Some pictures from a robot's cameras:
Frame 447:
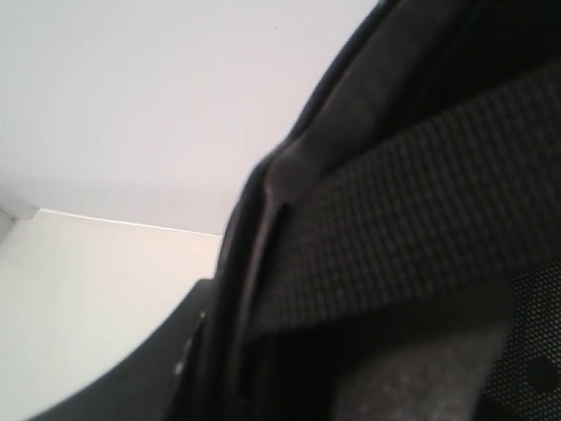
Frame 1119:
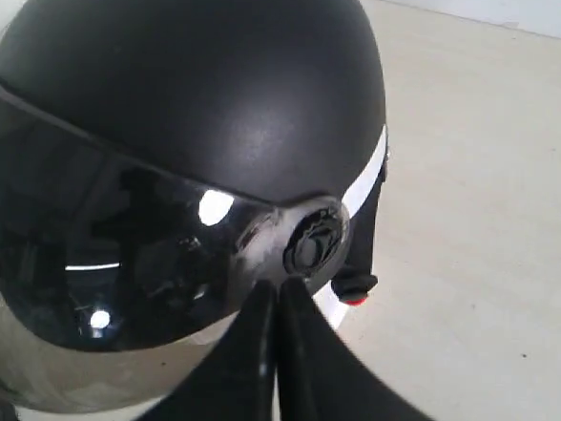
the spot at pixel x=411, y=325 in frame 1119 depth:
19.1 inches
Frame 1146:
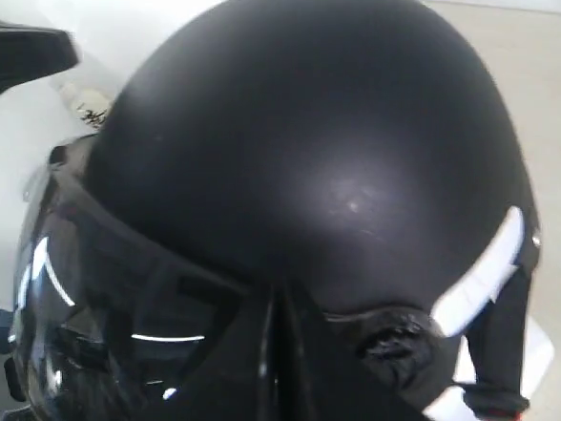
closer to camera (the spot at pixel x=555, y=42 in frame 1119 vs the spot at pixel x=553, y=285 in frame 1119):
the spot at pixel x=553, y=285 in frame 1119
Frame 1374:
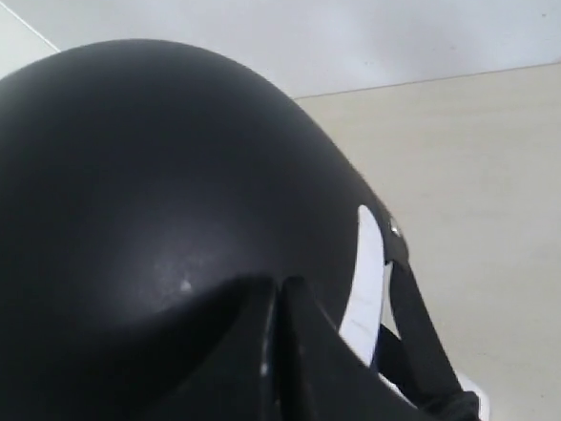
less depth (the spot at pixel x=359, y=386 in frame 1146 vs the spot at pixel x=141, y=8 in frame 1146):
the spot at pixel x=359, y=386 in frame 1146
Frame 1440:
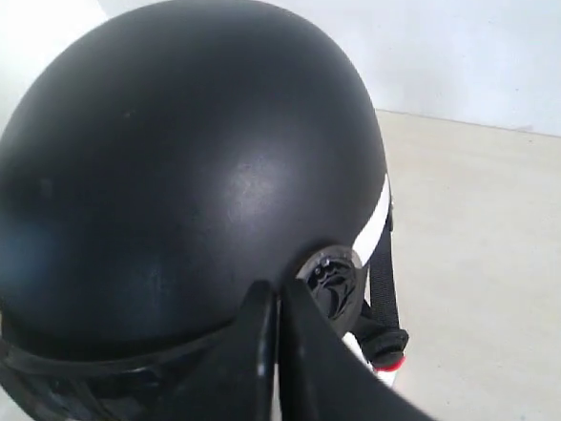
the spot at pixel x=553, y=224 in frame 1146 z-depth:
18.0 inches
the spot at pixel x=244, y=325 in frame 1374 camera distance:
3.7 inches
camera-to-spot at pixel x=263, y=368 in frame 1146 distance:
3.1 inches
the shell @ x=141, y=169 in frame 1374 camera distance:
4.3 inches
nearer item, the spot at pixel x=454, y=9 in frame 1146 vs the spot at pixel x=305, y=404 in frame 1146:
the spot at pixel x=305, y=404 in frame 1146
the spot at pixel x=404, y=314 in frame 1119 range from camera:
19.4 inches
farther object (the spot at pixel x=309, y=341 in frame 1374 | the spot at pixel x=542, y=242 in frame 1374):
the spot at pixel x=542, y=242 in frame 1374
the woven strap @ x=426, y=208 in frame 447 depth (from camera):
2.4 inches
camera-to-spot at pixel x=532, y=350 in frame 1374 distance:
14.7 inches
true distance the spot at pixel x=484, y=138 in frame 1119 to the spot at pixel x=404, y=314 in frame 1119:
9.0 inches
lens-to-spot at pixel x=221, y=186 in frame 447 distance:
39.4 inches
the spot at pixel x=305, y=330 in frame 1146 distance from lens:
3.6 inches
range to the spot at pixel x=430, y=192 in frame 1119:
21.2 inches
